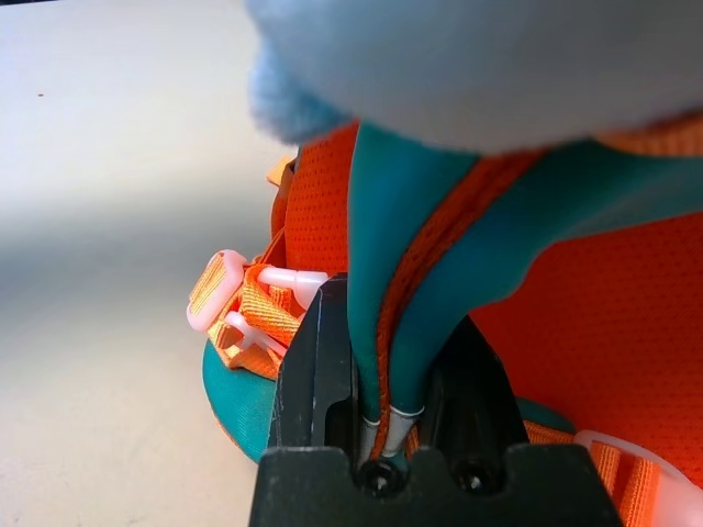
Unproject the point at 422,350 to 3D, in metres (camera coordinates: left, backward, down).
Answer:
(-0.014, -0.081, 0.016)

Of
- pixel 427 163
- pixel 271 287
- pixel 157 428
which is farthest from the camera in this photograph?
pixel 157 428

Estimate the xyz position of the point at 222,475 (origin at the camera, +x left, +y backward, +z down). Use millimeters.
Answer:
(55, -193, 96)

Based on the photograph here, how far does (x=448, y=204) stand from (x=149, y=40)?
2.107ft

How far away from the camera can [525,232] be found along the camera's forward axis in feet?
0.207

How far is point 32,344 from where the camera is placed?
0.228m

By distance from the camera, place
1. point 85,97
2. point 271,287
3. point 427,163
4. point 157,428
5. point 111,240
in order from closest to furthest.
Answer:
point 427,163, point 271,287, point 157,428, point 111,240, point 85,97

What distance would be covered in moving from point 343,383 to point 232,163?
0.328m

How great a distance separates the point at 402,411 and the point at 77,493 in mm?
170

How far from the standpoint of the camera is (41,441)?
0.194 metres

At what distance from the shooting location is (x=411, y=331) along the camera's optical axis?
0.260 ft

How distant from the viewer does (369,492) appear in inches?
2.37

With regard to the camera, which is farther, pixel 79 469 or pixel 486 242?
pixel 79 469

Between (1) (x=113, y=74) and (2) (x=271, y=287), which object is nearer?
(2) (x=271, y=287)

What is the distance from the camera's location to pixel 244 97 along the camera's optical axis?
470 mm

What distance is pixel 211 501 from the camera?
185mm

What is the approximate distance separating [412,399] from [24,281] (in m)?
0.268

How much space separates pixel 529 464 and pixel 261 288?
0.106 metres

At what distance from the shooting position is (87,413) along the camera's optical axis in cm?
20.6

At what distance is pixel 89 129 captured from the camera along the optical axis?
38.9cm

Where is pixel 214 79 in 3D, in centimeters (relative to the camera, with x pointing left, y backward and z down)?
(15.2, -49.7, -21.2)

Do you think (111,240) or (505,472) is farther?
(111,240)

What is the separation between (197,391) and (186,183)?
186 millimetres
